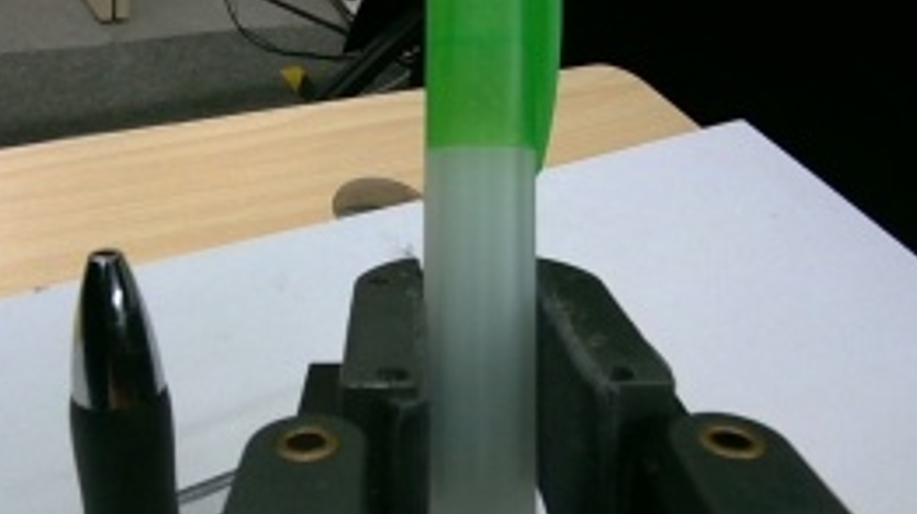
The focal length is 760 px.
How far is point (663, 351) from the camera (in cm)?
30.2
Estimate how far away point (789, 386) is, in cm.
30.7
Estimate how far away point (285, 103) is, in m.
1.566
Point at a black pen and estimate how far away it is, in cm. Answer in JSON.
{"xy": [117, 382], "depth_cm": 8.3}
